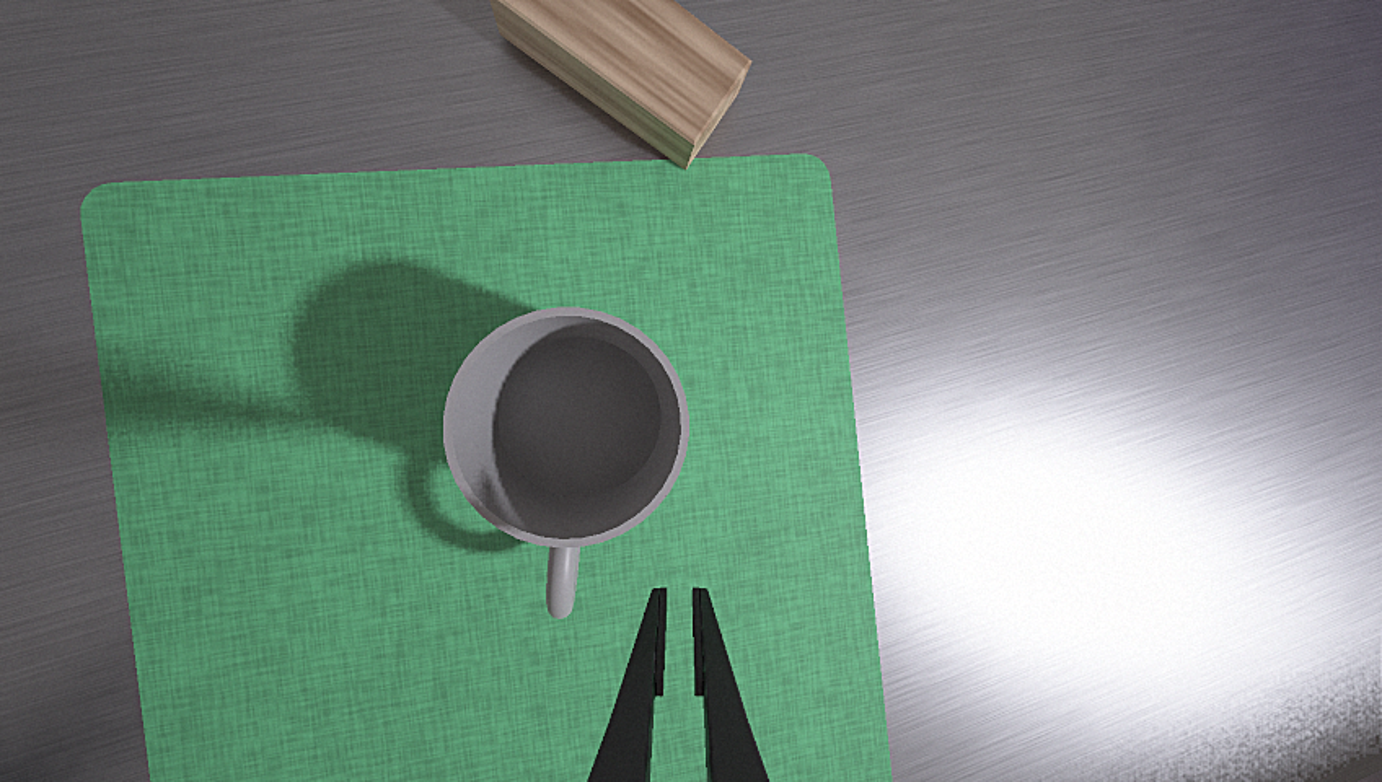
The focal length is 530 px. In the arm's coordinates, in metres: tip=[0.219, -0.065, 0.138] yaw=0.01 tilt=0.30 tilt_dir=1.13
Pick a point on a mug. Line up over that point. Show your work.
Mug: pixel (566, 434)
Where the gripper would land: (649, 507)
Gap right in the picture ~ -0.041 m
Gap up in the picture ~ 0.037 m
Picture right, in the arm's axes = (cos(yaw), sin(yaw)) = (cos(0.01), sin(0.01)) = (1.000, 0.010)
Picture up, in the arm's axes = (-sin(yaw), cos(yaw)) = (-0.010, 1.000)
Move = gap right * picture right + gap up * picture up = -0.041 * (1.000, 0.010) + 0.037 * (-0.010, 1.000) = (-0.041, 0.037) m
New position = tip + move = (0.219, -0.065) + (-0.041, 0.037) = (0.178, -0.028) m
Length of the move = sqrt((-0.041)**2 + 0.037**2) = 0.055 m
Lined up before the move (within 0.02 m)? 0.055 >= 0.02, so no
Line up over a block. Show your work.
Block: pixel (634, 64)
Where the gripper would land: (649, 507)
Gap right in the picture ~ -0.011 m
Gap up in the picture ~ 0.203 m
Picture right, in the arm's axes = (cos(yaw), sin(yaw)) = (cos(0.01), sin(0.01)) = (1.000, 0.010)
Picture up, in the arm's axes = (-sin(yaw), cos(yaw)) = (-0.010, 1.000)
Move = gap right * picture right + gap up * picture up = -0.011 * (1.000, 0.010) + 0.203 * (-0.010, 1.000) = (-0.013, 0.203) m
New position = tip + move = (0.219, -0.065) + (-0.013, 0.203) = (0.206, 0.138) m
Length of the move = sqrt((-0.013)**2 + 0.203**2) = 0.203 m
Lined up before the move (within 0.02 m)? 0.203 >= 0.02, so no
